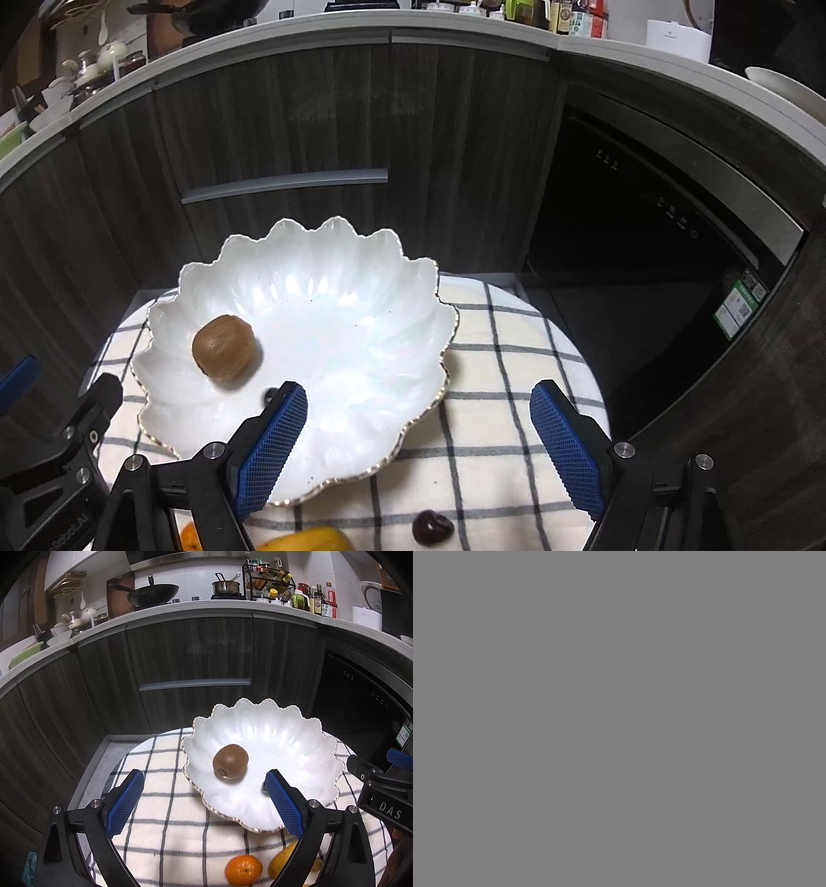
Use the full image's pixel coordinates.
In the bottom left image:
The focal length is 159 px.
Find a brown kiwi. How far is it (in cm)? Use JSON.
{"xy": [230, 762], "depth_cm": 24.3}
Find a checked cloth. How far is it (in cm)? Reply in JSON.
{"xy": [168, 809], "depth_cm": 23.3}
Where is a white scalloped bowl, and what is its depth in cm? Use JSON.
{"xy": [284, 742], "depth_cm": 31.9}
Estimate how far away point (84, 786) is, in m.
0.732
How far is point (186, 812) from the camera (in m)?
0.228
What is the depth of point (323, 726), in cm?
68.8
